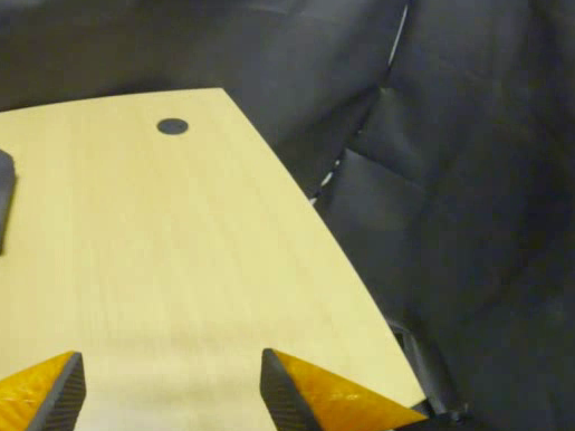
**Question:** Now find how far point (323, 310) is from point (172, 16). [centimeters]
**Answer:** about 59.3 centimeters

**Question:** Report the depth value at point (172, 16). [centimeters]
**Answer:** about 53.5 centimeters

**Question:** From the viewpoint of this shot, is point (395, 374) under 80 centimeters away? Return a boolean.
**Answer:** true

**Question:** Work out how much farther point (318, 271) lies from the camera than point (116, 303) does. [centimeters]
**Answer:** about 9.7 centimeters

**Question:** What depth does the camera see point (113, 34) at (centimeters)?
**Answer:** about 51.2 centimeters

